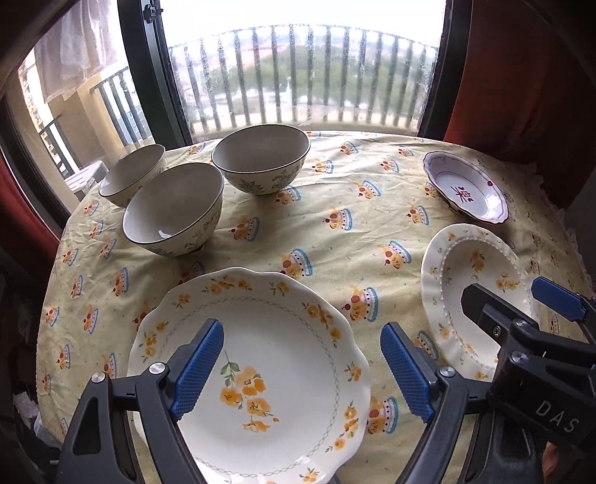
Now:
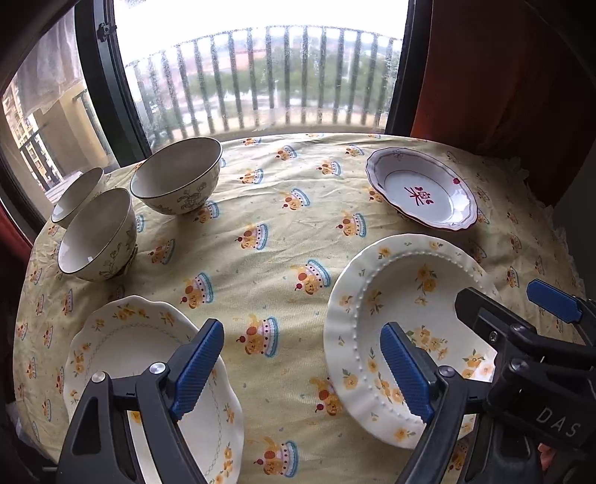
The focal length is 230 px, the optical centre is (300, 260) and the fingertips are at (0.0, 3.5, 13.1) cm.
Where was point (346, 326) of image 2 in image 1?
[436, 289]
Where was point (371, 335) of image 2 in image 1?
[447, 300]
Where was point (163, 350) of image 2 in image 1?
[266, 322]
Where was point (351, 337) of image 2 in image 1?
[440, 299]
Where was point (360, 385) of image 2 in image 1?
[450, 336]
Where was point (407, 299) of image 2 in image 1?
[466, 275]
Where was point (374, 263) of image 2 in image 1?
[446, 244]
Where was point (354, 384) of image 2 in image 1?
[447, 334]
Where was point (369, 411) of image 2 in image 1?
[458, 356]
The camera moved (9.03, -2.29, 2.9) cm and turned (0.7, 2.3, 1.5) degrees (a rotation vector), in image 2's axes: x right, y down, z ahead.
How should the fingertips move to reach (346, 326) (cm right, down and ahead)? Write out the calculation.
Match in image 1: (436, 289)
Lens distortion: too large to triangulate
Depth by eye ~ 17.0 cm
Right of the camera ~ 3.5 cm
Down from the camera ~ 5.1 cm
From the fingertips = (right, down, depth) - fingertips = (3.5, 5.1, 17.0) - (0.0, 3.5, 13.1) = (3.5, 1.6, 3.9) cm
Between the fingers? no
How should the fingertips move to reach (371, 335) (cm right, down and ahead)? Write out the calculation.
Match in image 1: (447, 300)
Lens distortion: too large to triangulate
Depth by eye ~ 18.6 cm
Right of the camera ~ 6.2 cm
Down from the camera ~ 6.5 cm
From the fingertips = (right, down, depth) - fingertips = (6.2, 6.5, 18.6) - (0.0, 3.5, 13.1) = (6.2, 3.0, 5.5) cm
Between the fingers? no
